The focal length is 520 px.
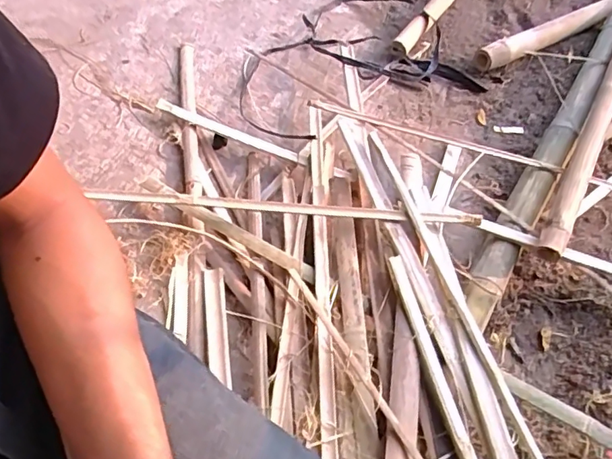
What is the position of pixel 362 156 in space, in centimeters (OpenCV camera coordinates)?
(9.2, -12.0, 84.9)

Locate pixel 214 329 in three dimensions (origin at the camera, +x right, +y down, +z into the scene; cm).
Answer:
(-13.8, 15.0, 79.1)

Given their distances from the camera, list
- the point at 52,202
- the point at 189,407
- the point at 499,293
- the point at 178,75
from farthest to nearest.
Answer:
the point at 178,75
the point at 499,293
the point at 189,407
the point at 52,202

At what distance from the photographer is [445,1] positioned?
4.430ft

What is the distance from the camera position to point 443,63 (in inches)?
48.02

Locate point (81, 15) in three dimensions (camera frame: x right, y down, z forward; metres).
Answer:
(-0.521, -0.498, 1.195)

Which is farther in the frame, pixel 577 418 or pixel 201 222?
pixel 201 222

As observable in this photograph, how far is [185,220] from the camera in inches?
33.85

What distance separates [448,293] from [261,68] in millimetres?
639

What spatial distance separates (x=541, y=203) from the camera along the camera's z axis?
3.087ft

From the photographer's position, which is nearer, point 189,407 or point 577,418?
point 189,407

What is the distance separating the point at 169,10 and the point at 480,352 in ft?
3.338

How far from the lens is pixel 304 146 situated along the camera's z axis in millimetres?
939

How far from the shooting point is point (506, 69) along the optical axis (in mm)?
1182

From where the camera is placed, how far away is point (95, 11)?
3.900 feet

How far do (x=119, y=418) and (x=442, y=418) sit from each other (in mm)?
479

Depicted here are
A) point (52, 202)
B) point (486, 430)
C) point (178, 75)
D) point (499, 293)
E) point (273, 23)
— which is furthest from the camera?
point (273, 23)

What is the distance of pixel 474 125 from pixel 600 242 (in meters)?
0.342

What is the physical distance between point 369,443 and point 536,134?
2.469 feet

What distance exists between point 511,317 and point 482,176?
1.056 ft

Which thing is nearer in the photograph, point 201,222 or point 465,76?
point 201,222

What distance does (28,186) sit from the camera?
357mm

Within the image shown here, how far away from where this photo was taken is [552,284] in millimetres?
890
